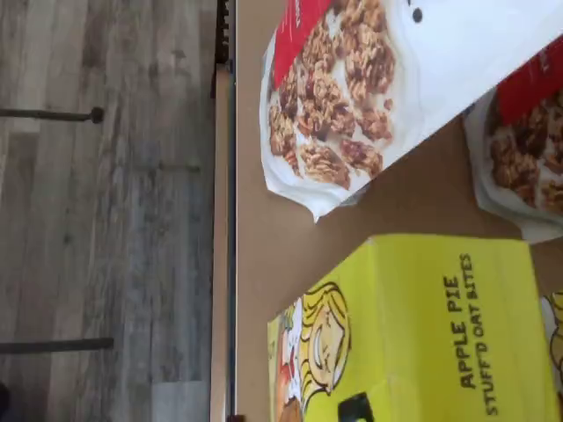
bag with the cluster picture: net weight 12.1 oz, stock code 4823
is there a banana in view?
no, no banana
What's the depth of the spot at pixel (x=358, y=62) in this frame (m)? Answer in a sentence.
The distance from the camera to the spot at pixel (x=358, y=62) is 0.209 m.
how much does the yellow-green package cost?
i can't tell its price from the photo.
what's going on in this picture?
it's a close-up of packaged foods on a brown surface, with a yellow-green package and granola-like bags, next to a grey wood-look floor.
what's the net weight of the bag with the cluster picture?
its net weight is 12.1 oz.
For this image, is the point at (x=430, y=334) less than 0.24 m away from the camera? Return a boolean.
True
